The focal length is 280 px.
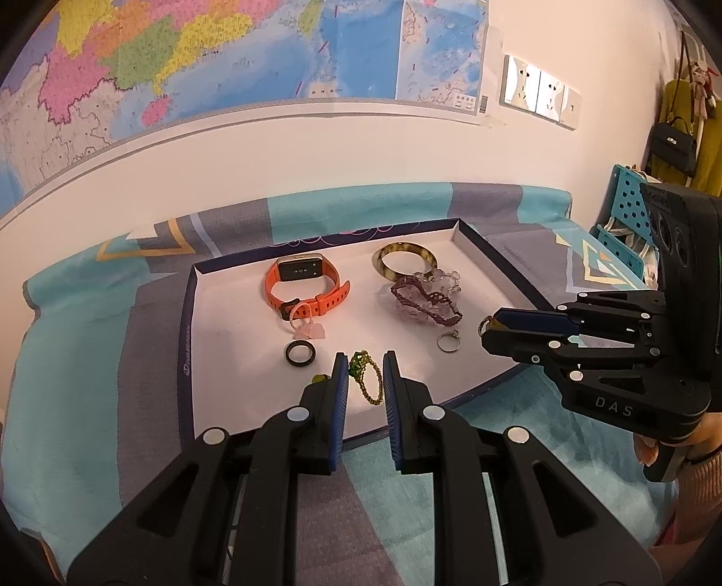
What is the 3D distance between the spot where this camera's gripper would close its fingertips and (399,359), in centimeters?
7.9

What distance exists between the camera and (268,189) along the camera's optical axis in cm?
29.8

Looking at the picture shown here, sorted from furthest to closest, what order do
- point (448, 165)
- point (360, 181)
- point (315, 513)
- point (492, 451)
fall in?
point (448, 165), point (360, 181), point (315, 513), point (492, 451)

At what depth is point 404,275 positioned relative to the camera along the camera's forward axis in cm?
25.6

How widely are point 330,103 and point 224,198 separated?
0.162m

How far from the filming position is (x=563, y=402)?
0.100 metres

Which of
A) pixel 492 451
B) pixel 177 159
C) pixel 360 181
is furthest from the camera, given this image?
pixel 360 181

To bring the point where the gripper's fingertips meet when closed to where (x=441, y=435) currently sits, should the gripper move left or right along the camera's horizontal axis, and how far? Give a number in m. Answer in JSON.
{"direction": "right", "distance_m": 0.022}

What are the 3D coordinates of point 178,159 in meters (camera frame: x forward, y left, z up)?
(0.231, 0.203, 0.144)

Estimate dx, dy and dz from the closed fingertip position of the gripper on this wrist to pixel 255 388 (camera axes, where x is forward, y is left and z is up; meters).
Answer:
(0.044, 0.075, -0.034)

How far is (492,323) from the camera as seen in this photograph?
16.6 cm

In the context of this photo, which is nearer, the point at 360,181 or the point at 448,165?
the point at 360,181

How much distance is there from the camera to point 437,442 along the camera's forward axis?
6.9 cm

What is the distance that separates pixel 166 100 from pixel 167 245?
169mm

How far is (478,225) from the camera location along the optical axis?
1.170 feet

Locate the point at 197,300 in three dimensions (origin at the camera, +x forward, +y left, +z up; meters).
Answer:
(0.216, 0.147, -0.009)

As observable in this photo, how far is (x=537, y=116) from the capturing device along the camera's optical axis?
342 millimetres

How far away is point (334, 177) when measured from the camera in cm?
31.9

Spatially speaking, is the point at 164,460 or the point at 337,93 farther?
the point at 337,93

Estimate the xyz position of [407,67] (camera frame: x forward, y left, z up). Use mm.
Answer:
(251, -53, 267)

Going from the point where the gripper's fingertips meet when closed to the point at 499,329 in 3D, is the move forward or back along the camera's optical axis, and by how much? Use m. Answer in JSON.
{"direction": "forward", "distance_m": 0.024}

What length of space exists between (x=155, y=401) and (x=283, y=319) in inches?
5.06

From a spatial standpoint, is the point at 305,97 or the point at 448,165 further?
the point at 448,165

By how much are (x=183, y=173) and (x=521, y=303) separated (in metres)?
0.386

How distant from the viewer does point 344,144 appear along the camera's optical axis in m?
0.297

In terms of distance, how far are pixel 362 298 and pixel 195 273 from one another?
0.158 metres

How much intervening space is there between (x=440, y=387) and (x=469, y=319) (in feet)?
0.253
